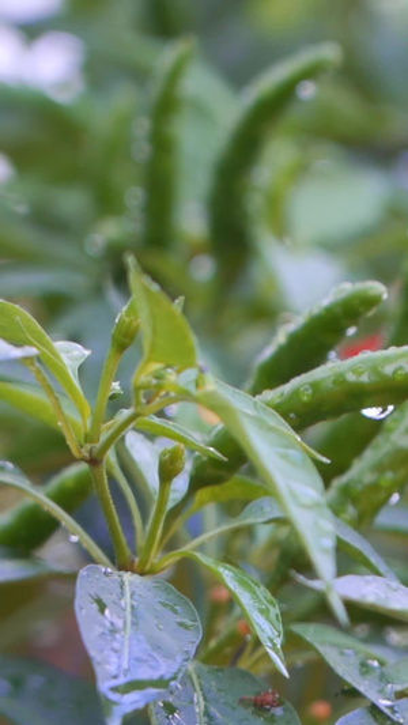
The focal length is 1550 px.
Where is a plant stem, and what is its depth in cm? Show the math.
Pixel: (112, 517)
Opposite edges: (95, 465), (127, 570)
Apparent span = √((127 - 95)² + (570 - 465)²) = 110 px
True span ≈ 1.8 cm
Distance from the camera = focal length · true span / apparent span = 1550 · 1.8 / 110 = 25.4 cm
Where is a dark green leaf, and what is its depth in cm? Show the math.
Pixel: (250, 604)
Opposite edges: (195, 551), (287, 675)
Apparent span = √((287 - 195)² + (675 - 551)²) = 154 px
True span ≈ 2.4 cm
Distance from the camera = focal length · true span / apparent span = 1550 · 2.4 / 154 = 24.2 cm
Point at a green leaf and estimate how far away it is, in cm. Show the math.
Pixel: (282, 475)
Opposite edges: (219, 382), (344, 619)
Apparent span = √((344 - 219)² + (619 - 382)²) = 268 px
True span ≈ 3.6 cm
Distance from the camera = focal length · true span / apparent span = 1550 · 3.6 / 268 = 20.8 cm
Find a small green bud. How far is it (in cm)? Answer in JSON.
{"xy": [125, 327], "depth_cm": 24.2}
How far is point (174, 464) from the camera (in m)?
0.252
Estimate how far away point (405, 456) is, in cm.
28.1
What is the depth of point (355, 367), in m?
0.244
